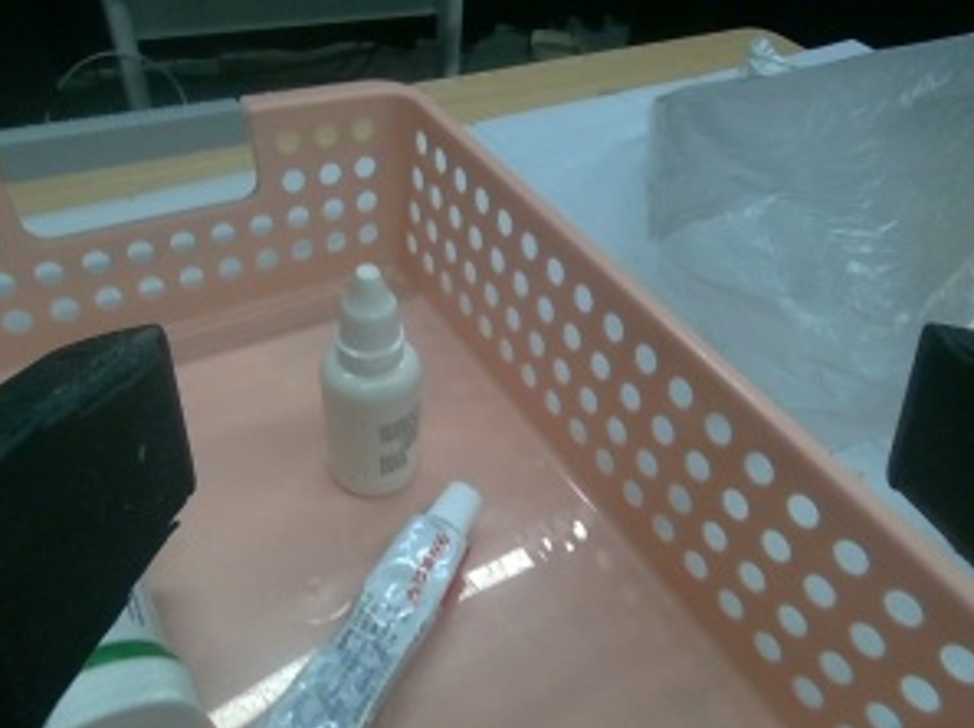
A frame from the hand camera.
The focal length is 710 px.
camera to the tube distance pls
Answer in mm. about 194 millimeters
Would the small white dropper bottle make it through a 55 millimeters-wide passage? yep
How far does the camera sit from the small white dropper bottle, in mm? about 208 millimeters
